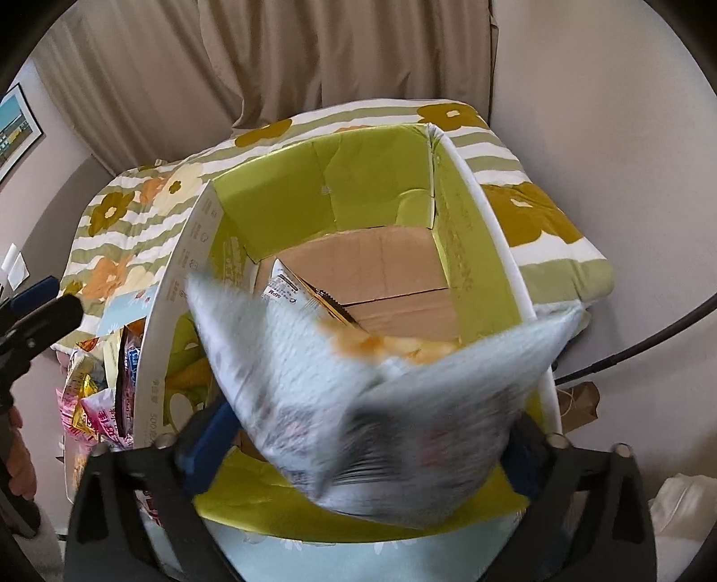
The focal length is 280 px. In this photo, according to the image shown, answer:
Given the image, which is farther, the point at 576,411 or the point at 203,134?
the point at 203,134

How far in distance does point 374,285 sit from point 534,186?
1.813ft

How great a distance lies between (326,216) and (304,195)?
0.040m

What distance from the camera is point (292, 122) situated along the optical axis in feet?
2.981

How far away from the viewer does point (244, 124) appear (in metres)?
1.045

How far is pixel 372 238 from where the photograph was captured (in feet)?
1.055

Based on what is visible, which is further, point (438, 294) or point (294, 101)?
point (294, 101)

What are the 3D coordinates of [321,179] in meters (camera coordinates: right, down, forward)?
(-0.042, -0.142, 0.282)

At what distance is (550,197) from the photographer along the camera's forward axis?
69.3 cm

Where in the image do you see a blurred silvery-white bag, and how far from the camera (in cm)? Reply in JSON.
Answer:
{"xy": [359, 394], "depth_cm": 7.1}

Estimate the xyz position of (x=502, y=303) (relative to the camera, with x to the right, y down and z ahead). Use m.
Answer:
(0.085, -0.002, 0.149)

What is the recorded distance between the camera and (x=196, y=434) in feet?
0.227

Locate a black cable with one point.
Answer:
(650,345)

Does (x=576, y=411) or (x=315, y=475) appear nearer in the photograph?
(x=315, y=475)

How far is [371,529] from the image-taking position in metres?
0.097

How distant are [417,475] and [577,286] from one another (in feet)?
1.576

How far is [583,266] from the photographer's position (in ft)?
1.197

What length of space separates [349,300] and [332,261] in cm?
5.8

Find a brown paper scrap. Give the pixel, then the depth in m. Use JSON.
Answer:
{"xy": [583, 403], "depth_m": 0.558}

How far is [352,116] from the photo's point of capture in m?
0.852
